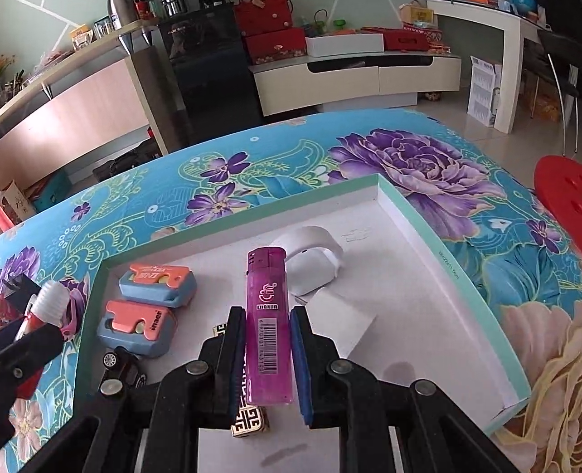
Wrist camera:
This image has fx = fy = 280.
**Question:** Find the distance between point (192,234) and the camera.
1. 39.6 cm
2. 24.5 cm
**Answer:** 2

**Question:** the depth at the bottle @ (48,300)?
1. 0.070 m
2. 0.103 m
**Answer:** 2

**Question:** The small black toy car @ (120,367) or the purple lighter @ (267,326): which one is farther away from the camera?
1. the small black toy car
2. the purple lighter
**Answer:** 1

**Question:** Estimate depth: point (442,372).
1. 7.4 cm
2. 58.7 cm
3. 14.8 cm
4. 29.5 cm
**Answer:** 3

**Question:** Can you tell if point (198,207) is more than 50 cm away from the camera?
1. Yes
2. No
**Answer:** 2

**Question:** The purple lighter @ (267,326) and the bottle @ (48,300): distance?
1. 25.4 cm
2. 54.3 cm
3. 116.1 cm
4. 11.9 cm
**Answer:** 4

